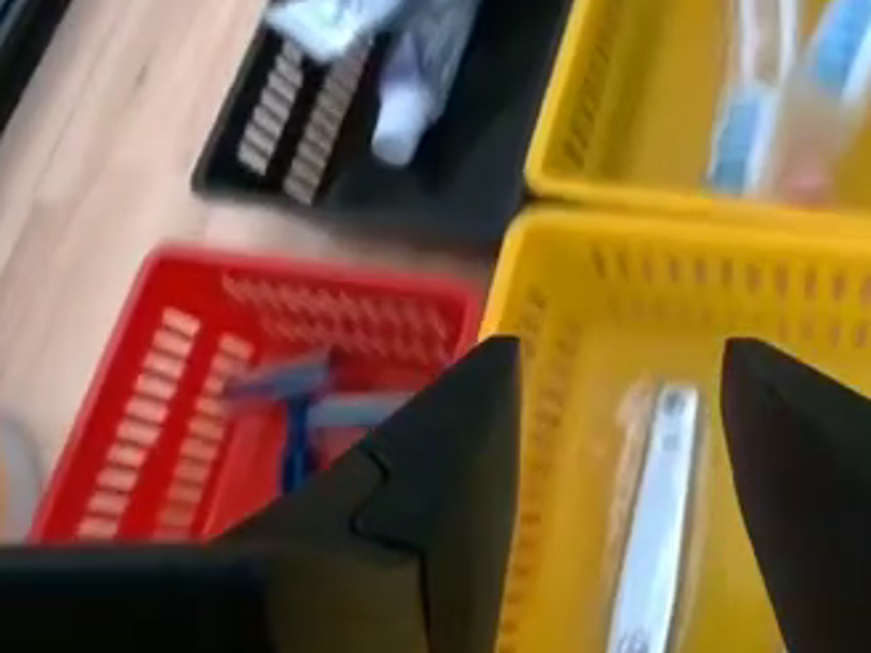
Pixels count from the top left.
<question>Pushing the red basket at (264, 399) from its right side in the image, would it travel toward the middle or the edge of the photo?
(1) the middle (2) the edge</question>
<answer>2</answer>
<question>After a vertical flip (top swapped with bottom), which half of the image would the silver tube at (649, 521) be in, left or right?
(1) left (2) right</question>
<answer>2</answer>
